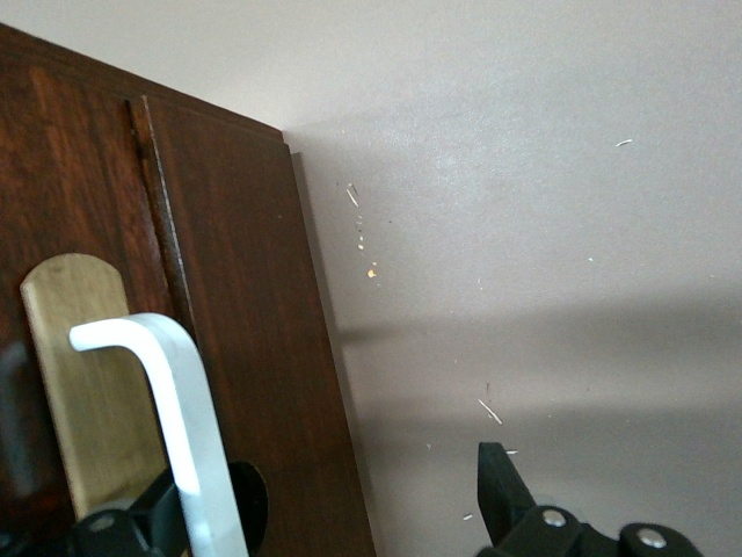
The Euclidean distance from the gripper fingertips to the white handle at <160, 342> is 0.080 m.
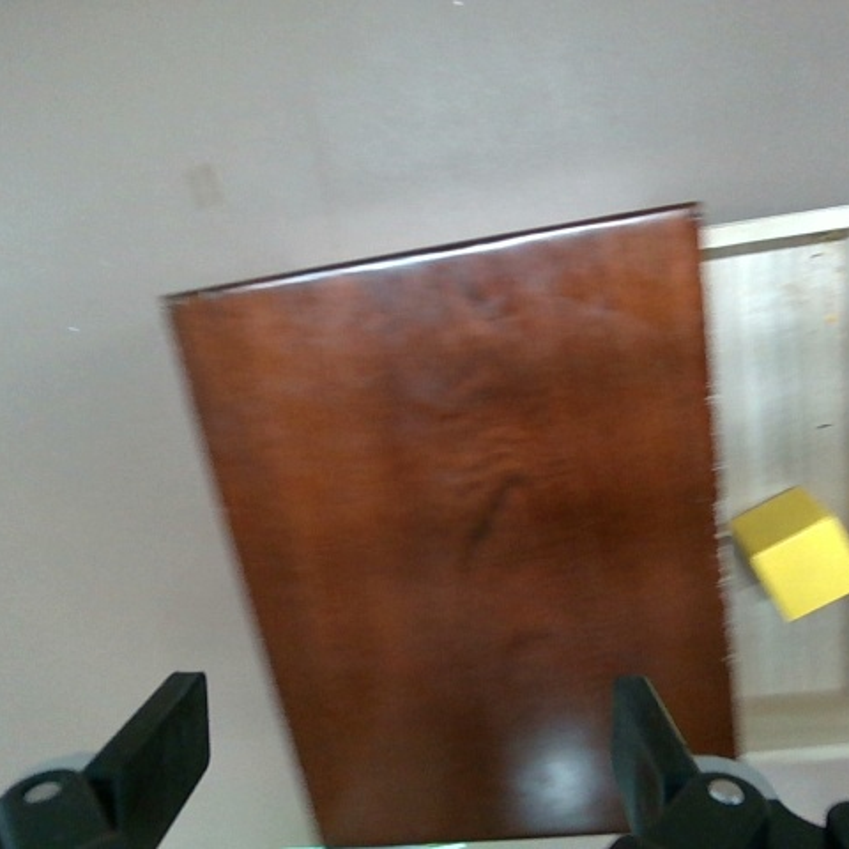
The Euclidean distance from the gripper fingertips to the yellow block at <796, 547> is 0.295 m.
